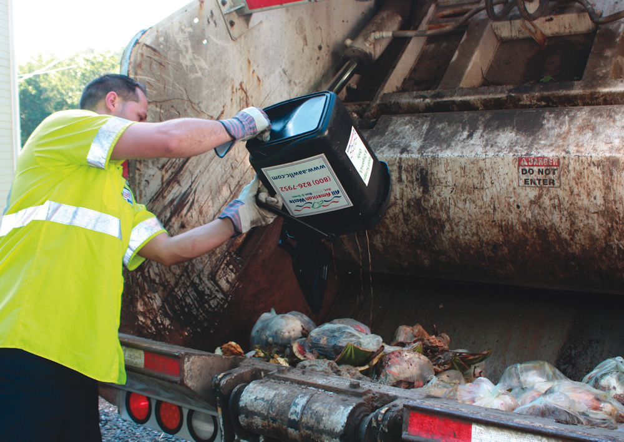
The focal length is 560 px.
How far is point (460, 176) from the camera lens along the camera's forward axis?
2016 mm

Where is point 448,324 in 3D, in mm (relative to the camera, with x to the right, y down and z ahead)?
(565, 426, 2318)

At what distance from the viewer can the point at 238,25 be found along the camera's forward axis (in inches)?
85.8

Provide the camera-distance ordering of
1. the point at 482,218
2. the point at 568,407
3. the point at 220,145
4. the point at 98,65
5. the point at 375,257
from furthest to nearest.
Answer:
1. the point at 98,65
2. the point at 375,257
3. the point at 482,218
4. the point at 220,145
5. the point at 568,407

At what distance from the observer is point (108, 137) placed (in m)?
1.41

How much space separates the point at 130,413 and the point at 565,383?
132 cm

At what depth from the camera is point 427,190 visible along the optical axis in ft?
6.89

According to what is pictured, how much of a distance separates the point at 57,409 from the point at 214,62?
1.29 metres

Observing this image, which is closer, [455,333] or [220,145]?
[220,145]

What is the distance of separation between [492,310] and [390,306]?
1.43 feet

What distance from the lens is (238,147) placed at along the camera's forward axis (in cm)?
222

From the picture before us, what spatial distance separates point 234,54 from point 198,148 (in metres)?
0.82

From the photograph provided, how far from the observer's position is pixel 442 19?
9.34ft

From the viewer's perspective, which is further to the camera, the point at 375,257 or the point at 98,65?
the point at 98,65

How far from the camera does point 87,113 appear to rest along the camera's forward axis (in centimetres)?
148

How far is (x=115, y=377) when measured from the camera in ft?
4.83

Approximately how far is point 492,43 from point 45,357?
7.34 ft

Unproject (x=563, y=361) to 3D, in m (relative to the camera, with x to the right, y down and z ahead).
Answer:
(0.90, 0.50, 2.02)

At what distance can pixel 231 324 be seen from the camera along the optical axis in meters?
2.20

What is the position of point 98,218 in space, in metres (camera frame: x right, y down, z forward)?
(-0.56, -0.01, 1.48)

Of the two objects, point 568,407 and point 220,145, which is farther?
point 220,145

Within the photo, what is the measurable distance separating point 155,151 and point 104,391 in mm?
950

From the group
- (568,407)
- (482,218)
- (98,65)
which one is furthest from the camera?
(98,65)
